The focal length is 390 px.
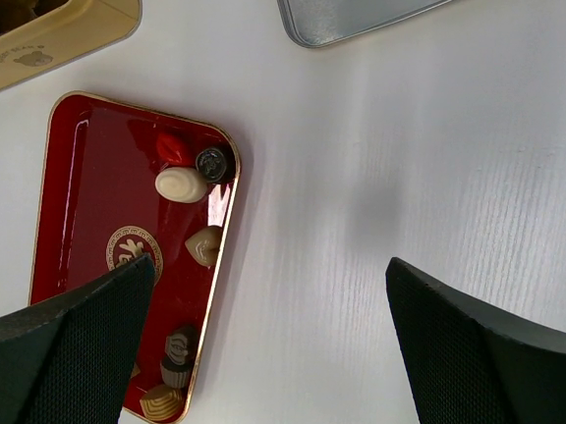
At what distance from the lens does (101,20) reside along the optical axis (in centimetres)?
25.8

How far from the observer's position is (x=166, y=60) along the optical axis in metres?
0.282

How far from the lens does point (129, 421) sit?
33.3cm

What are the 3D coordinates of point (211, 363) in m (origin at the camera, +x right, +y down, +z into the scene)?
(-0.057, 0.120, 0.300)

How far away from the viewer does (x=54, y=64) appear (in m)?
0.304

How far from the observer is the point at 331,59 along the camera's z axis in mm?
248

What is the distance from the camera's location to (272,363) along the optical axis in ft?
0.933

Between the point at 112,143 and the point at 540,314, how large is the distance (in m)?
0.319

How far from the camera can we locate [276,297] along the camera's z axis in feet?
0.910

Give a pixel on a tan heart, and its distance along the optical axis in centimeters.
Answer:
(203, 245), 27.6 centimeters

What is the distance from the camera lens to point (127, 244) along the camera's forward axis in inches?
12.14

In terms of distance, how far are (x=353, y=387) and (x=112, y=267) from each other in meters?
0.212

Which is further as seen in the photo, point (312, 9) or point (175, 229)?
point (175, 229)

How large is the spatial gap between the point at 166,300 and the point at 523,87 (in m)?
0.281

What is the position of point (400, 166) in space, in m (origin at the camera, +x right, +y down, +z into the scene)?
(0.073, -0.029, 0.243)

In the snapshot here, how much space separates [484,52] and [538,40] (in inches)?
1.05

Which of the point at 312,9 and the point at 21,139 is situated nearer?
the point at 312,9

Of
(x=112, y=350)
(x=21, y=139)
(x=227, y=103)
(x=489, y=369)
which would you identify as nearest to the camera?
(x=489, y=369)
